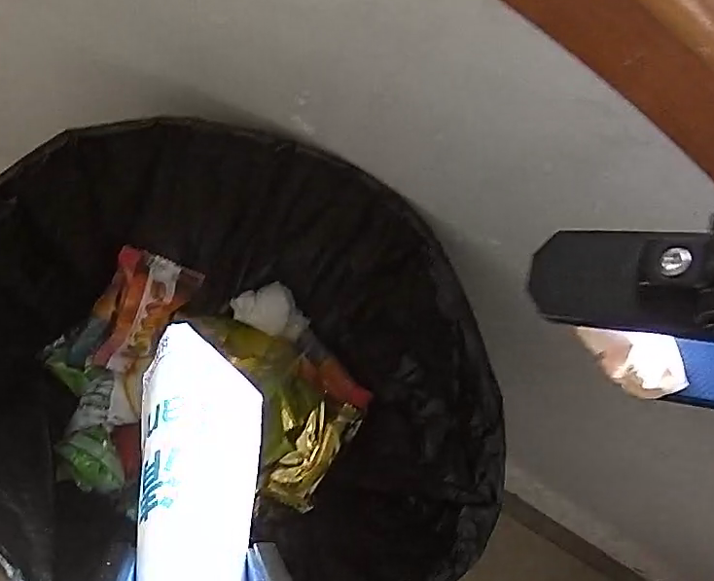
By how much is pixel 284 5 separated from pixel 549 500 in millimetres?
618

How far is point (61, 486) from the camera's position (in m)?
0.416

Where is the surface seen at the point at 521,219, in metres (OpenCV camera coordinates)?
(0.081, -0.035, 0.348)

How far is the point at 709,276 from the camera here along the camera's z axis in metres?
0.110

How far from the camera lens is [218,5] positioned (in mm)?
291

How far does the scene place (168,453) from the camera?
0.135m

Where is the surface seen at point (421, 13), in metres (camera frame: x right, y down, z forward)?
(0.027, -0.100, 0.251)

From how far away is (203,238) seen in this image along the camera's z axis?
1.476 ft

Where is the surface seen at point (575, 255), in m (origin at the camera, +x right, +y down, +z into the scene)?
(0.040, -0.007, 0.130)

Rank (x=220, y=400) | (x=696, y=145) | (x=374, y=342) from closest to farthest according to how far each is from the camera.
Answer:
(x=220, y=400) < (x=696, y=145) < (x=374, y=342)

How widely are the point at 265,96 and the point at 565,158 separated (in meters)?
0.147

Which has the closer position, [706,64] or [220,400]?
[220,400]

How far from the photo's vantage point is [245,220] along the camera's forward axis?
434 mm

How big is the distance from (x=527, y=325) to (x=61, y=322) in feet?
0.960

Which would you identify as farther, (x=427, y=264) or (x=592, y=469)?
(x=592, y=469)

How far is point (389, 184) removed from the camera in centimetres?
37.8

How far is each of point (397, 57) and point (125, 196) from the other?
7.79 inches

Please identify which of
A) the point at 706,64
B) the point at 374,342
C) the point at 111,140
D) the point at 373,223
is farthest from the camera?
the point at 374,342

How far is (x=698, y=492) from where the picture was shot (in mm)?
560

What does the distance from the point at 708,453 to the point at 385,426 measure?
0.252 metres

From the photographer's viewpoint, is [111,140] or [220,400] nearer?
[220,400]

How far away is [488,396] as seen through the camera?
0.381 metres

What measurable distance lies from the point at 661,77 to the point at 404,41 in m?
0.108
